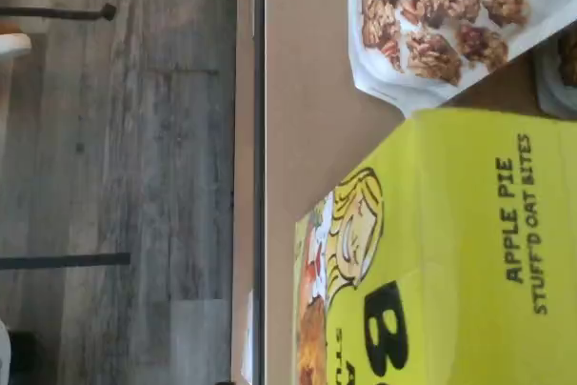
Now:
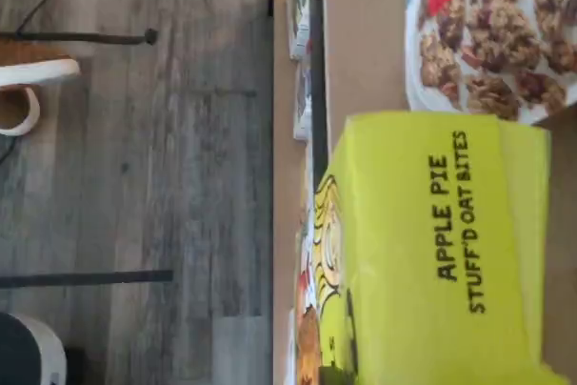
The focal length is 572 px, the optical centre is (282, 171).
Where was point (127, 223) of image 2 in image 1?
[82, 205]
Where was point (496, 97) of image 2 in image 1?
[437, 56]
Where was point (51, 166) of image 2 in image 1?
[2, 145]
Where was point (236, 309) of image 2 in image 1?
[195, 292]
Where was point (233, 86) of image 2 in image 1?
[195, 65]
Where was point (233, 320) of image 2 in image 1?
[192, 304]
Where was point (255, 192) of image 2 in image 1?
[216, 174]
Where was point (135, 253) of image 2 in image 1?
[90, 236]
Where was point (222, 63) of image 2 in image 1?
[183, 41]
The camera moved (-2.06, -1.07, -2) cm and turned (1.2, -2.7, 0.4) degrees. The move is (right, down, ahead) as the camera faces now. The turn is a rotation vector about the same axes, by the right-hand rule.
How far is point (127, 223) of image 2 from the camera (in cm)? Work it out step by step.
Match in image 1: (82, 205)
Lens distortion: small
With the camera's turn undone = (82, 205) rotated by (-1.2, 2.7, -0.4) degrees = (112, 218)
Parallax in x = 112 − 127 = -15 px
Pixels from centre = 112 − 282 = -170 px
Depth = (focal length × move right − pixels from centre × move ahead) / parallax = (572 × (-2.06) − (-170) × (-2)) / (-15) = (-1178.32 − 340) / (-15) = -1518.32 / (-15) = 101.2 cm
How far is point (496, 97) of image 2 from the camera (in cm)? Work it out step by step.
Match in image 1: (437, 56)
Lens distortion: small
With the camera's turn undone = (437, 56) rotated by (-1.2, 2.7, -0.4) degrees = (465, 66)
Parallax in x = 465 − 496 = -31 px
Pixels from centre = 465 − 282 = 183 px
Depth = (focal length × move right − pixels from centre × move ahead) / parallax = (572 × (-2.06) − 183 × (-2)) / (-31) = (-1178.32 − (-366)) / (-31) = -812.32 / (-31) = 26.2 cm
